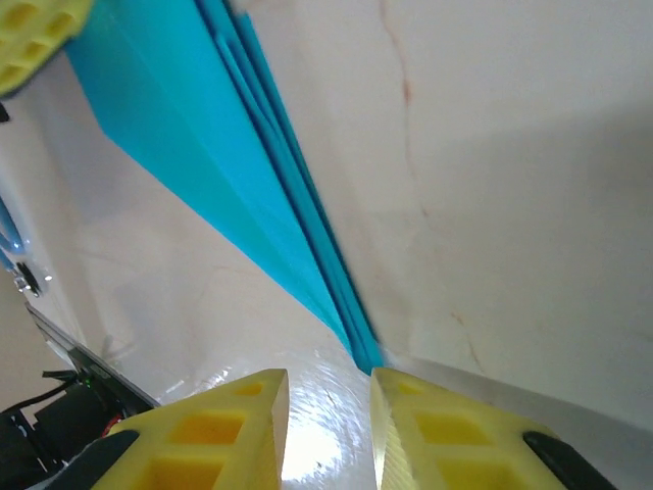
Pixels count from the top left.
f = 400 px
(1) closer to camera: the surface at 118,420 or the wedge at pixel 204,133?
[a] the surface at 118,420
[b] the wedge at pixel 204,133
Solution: b
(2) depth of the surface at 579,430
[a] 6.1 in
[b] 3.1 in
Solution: b
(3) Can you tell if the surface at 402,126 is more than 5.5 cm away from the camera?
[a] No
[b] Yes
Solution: b
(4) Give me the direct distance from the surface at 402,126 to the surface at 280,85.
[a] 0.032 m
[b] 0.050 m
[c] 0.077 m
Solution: a
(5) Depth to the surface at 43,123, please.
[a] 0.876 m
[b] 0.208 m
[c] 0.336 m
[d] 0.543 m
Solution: b
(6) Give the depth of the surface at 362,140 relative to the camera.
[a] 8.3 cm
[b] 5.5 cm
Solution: a
